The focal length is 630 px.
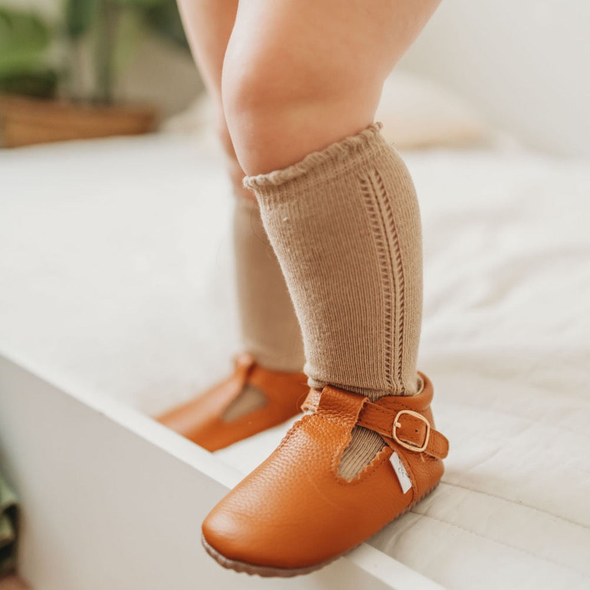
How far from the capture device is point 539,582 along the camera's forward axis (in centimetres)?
40

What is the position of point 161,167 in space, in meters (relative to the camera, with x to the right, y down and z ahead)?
(-0.34, -0.32, 1.60)

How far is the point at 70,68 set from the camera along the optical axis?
2283 mm

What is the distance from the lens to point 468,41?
2.01m

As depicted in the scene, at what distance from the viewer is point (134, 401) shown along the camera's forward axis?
0.73 m

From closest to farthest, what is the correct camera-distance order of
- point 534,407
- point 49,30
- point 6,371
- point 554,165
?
point 534,407
point 6,371
point 554,165
point 49,30

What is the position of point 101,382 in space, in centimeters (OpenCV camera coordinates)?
(-22, 10, 74)

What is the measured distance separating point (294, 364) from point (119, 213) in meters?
0.70

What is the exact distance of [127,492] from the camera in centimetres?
59

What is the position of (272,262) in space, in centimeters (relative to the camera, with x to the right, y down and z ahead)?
(-2, -3, 67)

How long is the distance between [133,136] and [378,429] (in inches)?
74.9

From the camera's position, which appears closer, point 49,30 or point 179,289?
point 179,289

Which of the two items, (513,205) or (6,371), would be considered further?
(513,205)

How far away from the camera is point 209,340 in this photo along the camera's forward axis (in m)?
0.85

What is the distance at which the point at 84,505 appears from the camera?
2.12 ft

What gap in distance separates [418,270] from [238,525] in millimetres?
213

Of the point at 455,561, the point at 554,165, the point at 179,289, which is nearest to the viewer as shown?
the point at 455,561

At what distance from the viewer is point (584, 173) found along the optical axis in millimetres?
1264

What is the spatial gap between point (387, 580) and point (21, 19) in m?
2.15

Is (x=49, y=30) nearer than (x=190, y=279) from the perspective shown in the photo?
No

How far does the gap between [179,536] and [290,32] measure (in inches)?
15.9

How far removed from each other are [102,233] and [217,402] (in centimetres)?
58

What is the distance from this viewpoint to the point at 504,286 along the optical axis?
2.80 ft
